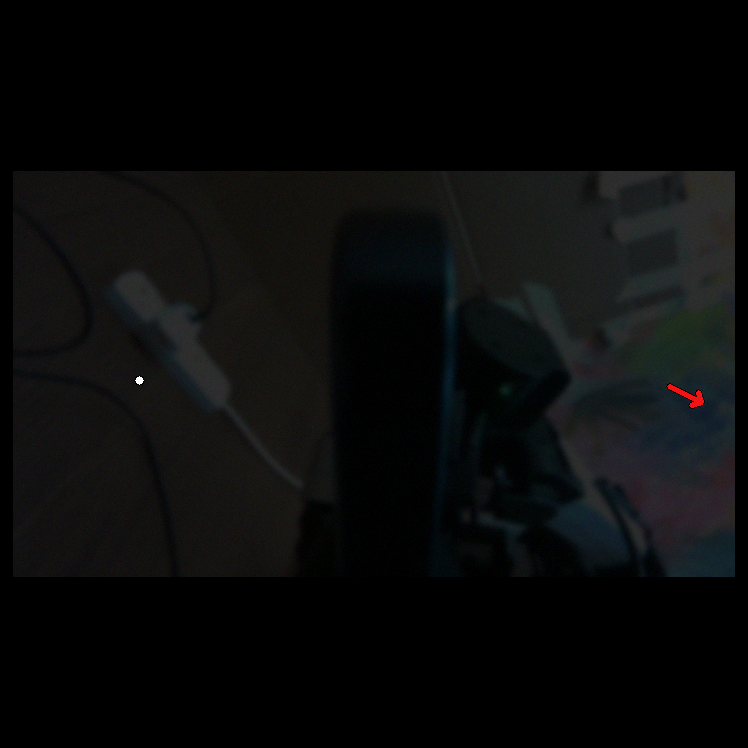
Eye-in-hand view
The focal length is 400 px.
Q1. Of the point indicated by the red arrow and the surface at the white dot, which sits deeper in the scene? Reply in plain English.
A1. Of the point indicated by the red arrow and the surface at the white dot, the more distant from the viewpoint is the point indicated by the red arrow.

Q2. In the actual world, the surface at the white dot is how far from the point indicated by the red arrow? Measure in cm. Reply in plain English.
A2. Measured in 3D, the distance from the surface at the white dot to the point indicated by the red arrow is 122.7 centimetres.

